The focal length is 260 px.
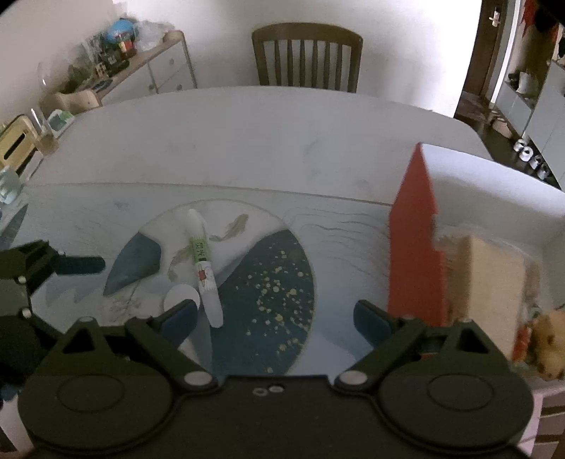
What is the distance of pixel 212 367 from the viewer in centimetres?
21.5

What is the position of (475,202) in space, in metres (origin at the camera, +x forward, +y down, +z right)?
(0.230, -0.044, 0.219)

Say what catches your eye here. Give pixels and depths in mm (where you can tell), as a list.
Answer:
- wooden chair (308, 31): 786 mm
- red box (412, 254): 192 mm
- tan sponge (494, 279): 155 mm
- jar (180, 299)
- tube (203, 268): 251 mm

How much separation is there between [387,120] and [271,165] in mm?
233

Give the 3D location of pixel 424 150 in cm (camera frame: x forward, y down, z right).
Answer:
(20.3, -8.3, 13.4)

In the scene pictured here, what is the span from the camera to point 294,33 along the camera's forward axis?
80.6 centimetres

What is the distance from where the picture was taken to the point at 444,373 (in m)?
0.05

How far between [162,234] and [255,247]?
4.68 inches

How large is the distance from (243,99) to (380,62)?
2.617 feet

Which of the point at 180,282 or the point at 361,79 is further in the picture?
the point at 361,79

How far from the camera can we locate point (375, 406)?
44mm

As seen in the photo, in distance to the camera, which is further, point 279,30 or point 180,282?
point 279,30

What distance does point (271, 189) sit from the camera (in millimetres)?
325

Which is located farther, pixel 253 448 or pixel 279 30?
pixel 279 30

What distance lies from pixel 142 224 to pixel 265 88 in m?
0.37

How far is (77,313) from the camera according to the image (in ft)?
0.81

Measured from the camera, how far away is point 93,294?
0.26 m

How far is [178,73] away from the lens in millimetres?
929
